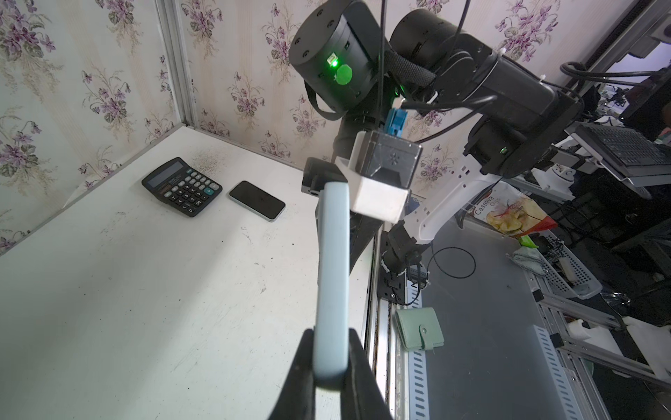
Input: If a curtain were drawn across the photo starting from the right edge, would the black calculator be hidden before the centre is?
Output: No.
Input: Which way should the camera pan to push the black calculator out of the frame as quickly as possible: right or left?
Output: Right.
